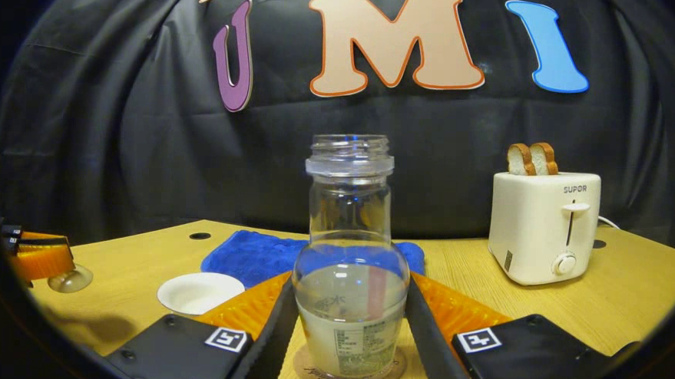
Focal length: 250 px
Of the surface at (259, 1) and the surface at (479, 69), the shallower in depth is the surface at (479, 69).
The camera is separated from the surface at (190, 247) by 46.0 centimetres.
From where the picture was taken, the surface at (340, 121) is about 51.8 centimetres away.
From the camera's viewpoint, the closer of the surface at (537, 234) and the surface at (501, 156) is the surface at (537, 234).
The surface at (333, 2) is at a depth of 44.9 centimetres.
